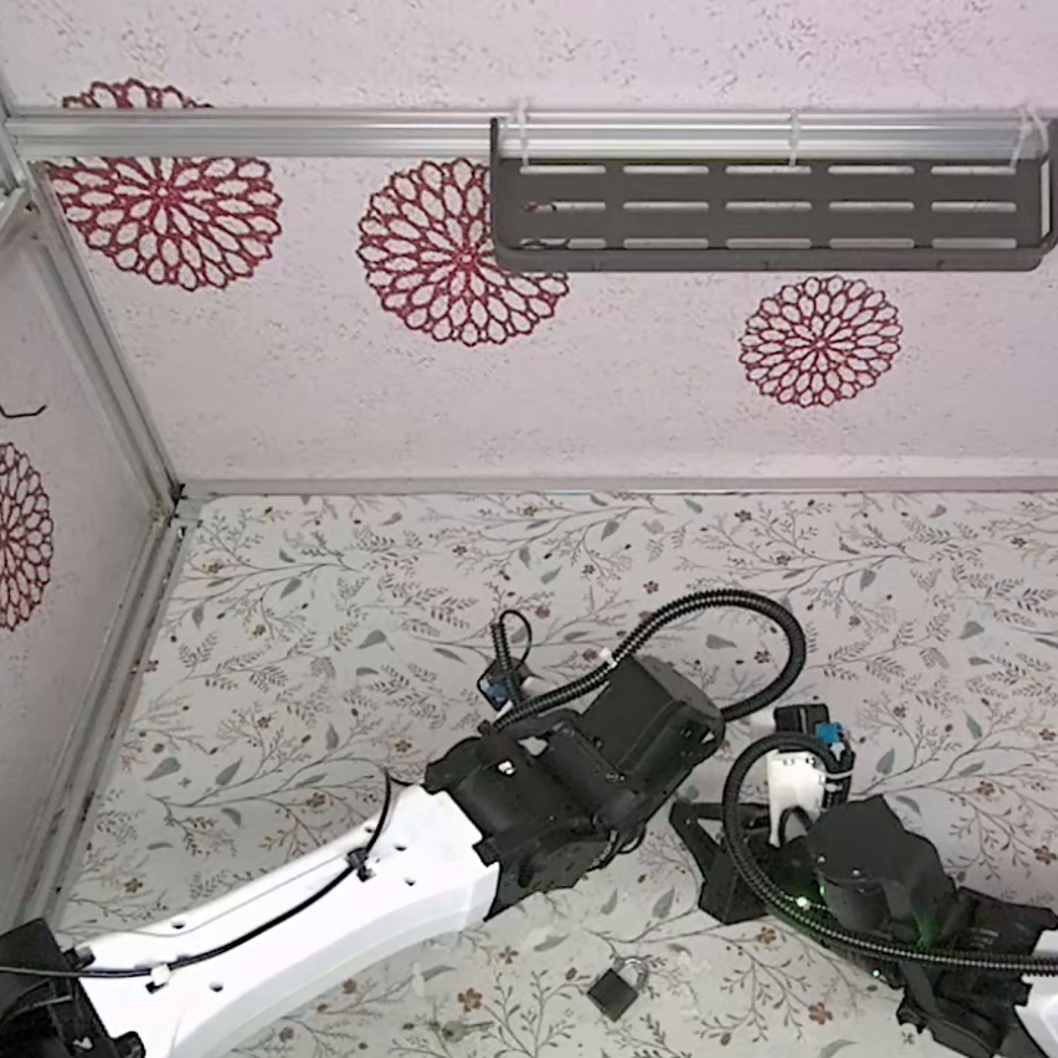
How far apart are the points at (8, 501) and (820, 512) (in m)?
0.811
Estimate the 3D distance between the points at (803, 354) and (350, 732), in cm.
60.3
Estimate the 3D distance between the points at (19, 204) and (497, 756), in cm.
73.2
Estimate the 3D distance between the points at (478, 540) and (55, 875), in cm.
51.1
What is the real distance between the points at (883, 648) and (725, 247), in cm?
42.6
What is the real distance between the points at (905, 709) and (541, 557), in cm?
41.0
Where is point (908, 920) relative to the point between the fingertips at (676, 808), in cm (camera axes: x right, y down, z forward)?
12.3, 2.4, -19.1
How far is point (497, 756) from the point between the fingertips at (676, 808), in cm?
26.5
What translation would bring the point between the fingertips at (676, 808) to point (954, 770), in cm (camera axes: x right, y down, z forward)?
26.3, 0.5, 20.3
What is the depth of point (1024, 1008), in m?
0.578
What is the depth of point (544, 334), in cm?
113.2
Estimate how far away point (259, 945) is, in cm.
46.2
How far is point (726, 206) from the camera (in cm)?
95.4
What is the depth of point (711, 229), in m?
0.950
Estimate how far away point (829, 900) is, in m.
0.634
